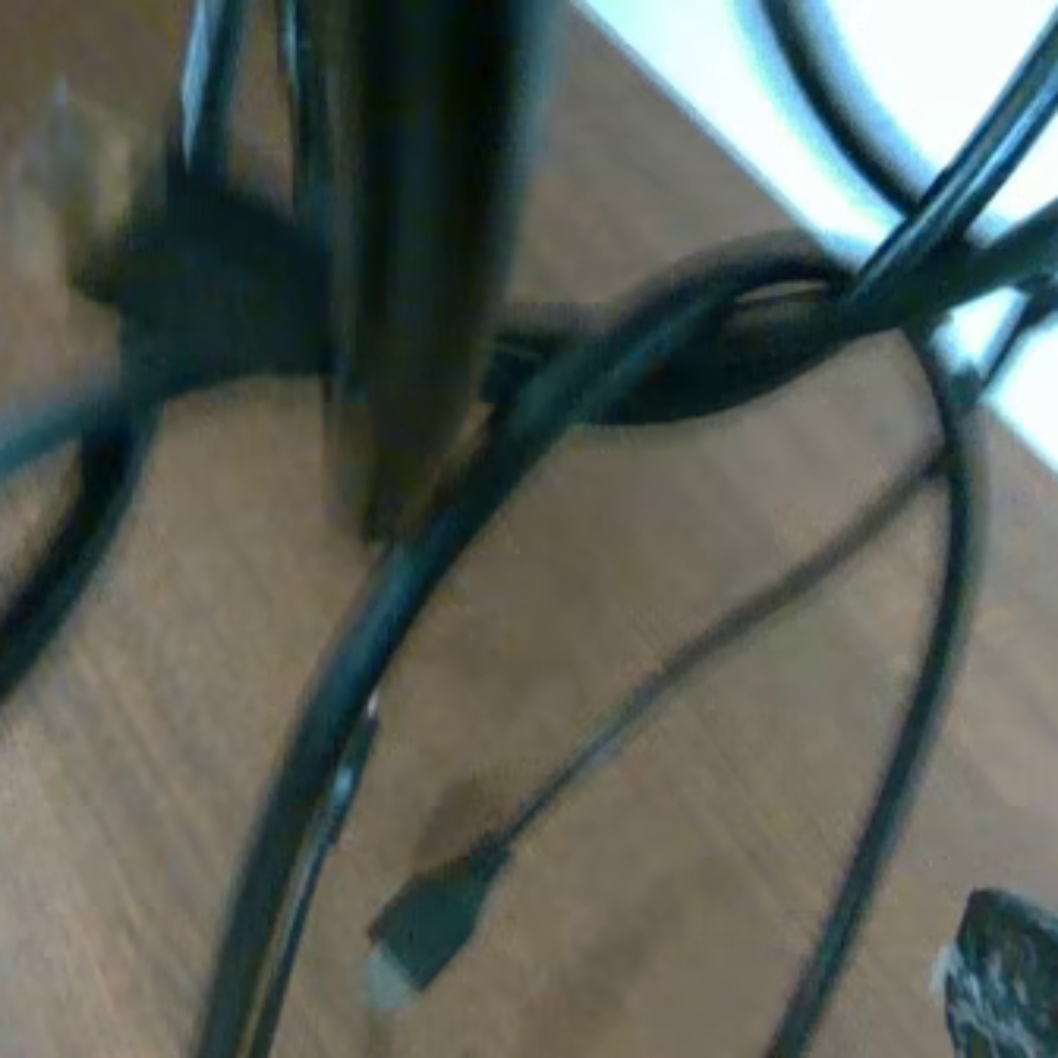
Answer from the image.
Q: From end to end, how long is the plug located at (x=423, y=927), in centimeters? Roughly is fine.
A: 6 cm
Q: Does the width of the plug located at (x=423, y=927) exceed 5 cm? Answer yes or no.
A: no
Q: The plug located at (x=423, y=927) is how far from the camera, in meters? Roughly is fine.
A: 0.30 m
